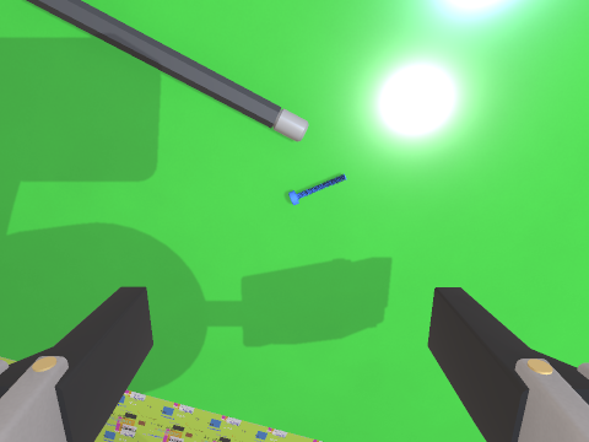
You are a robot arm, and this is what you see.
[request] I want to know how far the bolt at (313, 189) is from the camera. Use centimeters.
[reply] 14
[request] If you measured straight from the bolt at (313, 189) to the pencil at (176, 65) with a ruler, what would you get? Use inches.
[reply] 3
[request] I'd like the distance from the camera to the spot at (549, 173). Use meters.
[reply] 0.15
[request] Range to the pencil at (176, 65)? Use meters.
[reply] 0.12
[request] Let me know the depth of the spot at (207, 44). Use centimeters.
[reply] 13
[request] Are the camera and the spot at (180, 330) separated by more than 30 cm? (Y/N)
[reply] N.
